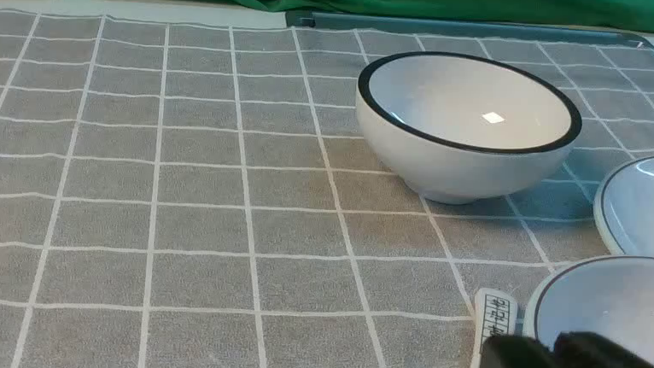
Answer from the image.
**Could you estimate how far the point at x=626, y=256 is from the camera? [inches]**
That's 13.8 inches.

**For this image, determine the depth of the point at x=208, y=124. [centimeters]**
It's 45.3 centimeters away.

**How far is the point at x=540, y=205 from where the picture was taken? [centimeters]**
I'd say 43.1 centimeters.

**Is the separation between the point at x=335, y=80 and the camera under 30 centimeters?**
No.

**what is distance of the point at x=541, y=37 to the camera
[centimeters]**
Roughly 64.1 centimeters.

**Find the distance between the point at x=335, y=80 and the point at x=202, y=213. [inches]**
They're about 7.1 inches apart.

